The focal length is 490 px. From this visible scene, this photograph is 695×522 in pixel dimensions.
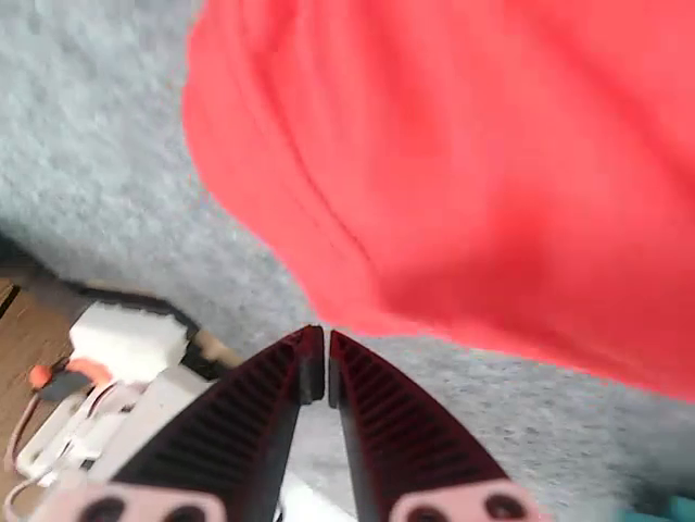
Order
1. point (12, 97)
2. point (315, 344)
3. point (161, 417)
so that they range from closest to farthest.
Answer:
1. point (315, 344)
2. point (12, 97)
3. point (161, 417)

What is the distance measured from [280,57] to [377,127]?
2.6 cm

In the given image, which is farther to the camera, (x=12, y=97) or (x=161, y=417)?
(x=161, y=417)

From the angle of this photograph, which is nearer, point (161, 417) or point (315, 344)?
point (315, 344)

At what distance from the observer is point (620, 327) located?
0.127 m

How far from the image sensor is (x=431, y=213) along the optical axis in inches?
4.91

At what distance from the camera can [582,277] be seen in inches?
4.81

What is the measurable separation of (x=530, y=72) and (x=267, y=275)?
107 millimetres

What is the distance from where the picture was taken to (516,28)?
89 mm

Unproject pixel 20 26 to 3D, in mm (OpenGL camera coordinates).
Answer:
(-90, 62, -129)

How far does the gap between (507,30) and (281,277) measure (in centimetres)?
10.5

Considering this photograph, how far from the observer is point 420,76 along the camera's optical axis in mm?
101

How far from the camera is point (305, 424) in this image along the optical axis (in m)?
0.248

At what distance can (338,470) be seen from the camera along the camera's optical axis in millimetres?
283

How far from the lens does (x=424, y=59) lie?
0.324 feet

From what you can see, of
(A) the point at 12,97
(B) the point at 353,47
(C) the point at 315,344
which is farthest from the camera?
(A) the point at 12,97

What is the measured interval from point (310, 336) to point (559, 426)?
100mm

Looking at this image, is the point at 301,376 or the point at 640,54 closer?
the point at 640,54

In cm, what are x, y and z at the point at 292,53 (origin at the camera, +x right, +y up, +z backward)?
(-1.4, 4.5, -10.8)

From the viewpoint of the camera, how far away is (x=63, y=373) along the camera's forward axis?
253mm

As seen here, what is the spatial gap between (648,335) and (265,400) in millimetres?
97

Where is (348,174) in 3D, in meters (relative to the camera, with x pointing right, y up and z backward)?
(-0.003, 0.022, -0.125)

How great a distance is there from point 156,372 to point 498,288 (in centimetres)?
16.4
